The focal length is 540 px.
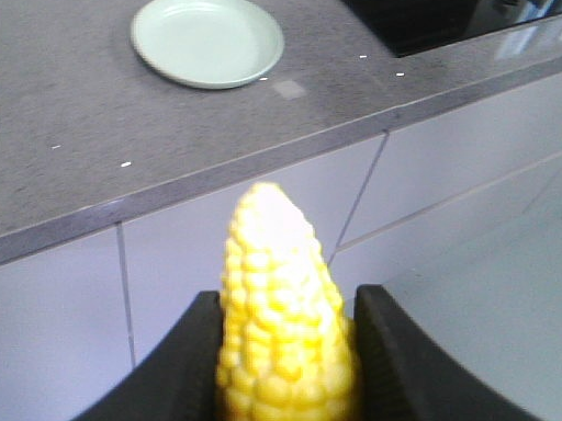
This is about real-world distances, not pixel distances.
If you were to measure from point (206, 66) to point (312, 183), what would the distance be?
0.220m

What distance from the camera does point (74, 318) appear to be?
0.720m

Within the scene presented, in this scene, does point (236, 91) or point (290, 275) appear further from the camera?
point (236, 91)

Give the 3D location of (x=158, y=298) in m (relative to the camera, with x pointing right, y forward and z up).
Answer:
(-0.178, 0.801, -0.128)

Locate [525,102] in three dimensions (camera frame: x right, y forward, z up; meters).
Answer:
(0.435, 0.958, 0.193)

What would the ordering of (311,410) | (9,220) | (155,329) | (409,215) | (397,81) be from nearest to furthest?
(311,410) < (9,220) < (397,81) < (155,329) < (409,215)

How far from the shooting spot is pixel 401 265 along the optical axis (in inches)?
54.26

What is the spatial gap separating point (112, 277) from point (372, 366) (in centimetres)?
65.0

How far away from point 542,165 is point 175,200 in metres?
1.068

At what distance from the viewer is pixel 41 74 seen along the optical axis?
2.184 ft

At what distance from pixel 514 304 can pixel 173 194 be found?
4.287ft

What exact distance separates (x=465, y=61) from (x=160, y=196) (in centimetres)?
51.4

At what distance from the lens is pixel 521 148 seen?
1163 mm

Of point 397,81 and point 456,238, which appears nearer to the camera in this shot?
point 397,81

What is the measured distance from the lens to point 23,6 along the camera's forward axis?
737mm

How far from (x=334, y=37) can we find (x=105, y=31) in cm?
32.6

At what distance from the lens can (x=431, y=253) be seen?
1448 millimetres

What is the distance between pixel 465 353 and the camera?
1.489 m

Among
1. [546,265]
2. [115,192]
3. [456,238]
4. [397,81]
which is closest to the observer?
[115,192]

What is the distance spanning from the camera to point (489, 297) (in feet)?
5.266

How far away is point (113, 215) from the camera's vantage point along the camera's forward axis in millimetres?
594

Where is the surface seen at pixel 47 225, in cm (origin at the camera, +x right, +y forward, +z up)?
(-23.3, 55.1, -1.4)

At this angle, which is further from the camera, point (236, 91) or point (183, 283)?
point (183, 283)
